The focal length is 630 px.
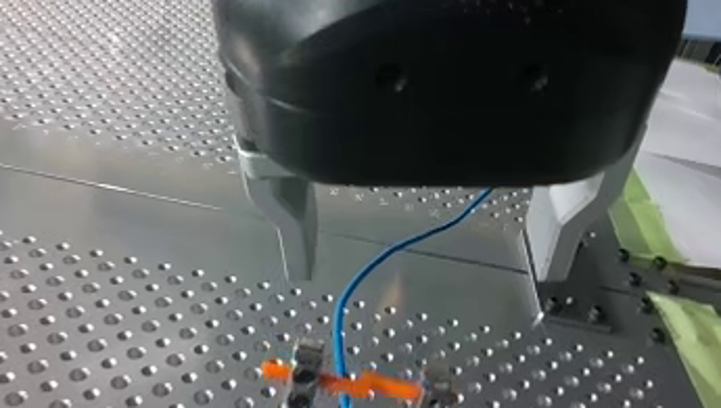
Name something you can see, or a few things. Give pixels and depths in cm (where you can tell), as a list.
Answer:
- orange-tabbed fork clip [379,386]: 12.7 cm
- table [86,277]: 36.5 cm
- blue cable [339,329]

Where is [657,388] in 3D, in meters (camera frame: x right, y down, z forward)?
(0.178, 0.110, 0.373)

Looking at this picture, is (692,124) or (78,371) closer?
(78,371)

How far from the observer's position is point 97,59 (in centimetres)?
60.9

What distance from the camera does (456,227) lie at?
48.2cm

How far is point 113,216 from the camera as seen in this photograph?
0.417m

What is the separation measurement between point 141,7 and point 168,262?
464 mm

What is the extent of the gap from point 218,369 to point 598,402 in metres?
0.213

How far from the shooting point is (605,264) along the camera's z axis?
47.7 centimetres

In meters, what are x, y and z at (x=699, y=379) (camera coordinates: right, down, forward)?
(0.210, 0.109, 0.386)

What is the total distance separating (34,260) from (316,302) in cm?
16.3

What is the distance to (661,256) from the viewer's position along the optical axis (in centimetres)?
49.5

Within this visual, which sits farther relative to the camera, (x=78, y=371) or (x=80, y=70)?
(x=80, y=70)

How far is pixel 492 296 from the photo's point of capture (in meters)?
0.419

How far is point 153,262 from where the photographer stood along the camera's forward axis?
0.386 meters

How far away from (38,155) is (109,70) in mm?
163

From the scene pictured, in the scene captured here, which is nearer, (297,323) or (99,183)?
(297,323)

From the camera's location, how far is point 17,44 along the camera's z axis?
23.84 inches
